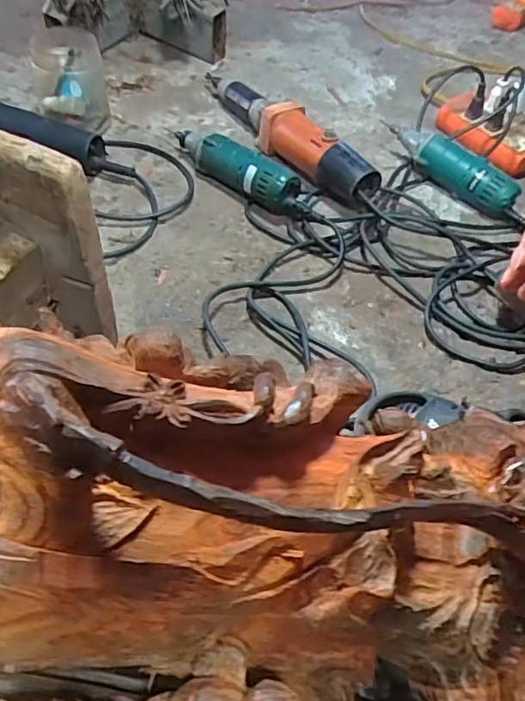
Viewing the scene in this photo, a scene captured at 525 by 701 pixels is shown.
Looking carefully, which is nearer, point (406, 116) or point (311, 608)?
point (311, 608)

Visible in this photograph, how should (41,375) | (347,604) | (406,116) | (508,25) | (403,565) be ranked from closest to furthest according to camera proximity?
(41,375) < (347,604) < (403,565) < (406,116) < (508,25)

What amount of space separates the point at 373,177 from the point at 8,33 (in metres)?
0.757

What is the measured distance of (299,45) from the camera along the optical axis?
107.7cm

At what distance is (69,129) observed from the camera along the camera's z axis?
0.725 m

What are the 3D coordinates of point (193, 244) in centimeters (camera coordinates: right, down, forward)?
(-8.6, -13.2, 68.7)

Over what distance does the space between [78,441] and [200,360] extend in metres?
0.378

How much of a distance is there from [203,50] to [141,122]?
0.249 metres

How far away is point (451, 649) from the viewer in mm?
264

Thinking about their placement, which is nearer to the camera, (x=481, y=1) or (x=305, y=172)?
(x=305, y=172)

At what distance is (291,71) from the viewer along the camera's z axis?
1027 millimetres

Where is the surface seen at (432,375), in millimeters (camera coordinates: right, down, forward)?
(181, 27, 586)

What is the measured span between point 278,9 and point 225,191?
0.672m

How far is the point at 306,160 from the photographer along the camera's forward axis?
2.500 ft

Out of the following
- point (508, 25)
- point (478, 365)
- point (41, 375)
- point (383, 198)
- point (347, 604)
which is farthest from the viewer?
point (508, 25)

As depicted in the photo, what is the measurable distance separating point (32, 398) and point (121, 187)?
2.004 ft

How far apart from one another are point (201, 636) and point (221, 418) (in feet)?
0.282

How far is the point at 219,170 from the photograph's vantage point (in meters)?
0.747

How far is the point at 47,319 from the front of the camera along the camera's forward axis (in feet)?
1.002

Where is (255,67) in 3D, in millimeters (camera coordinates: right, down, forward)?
(-14, -522, 1018)

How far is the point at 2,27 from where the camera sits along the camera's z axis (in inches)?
40.54

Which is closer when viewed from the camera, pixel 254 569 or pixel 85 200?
pixel 254 569

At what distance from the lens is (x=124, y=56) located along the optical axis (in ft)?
3.324
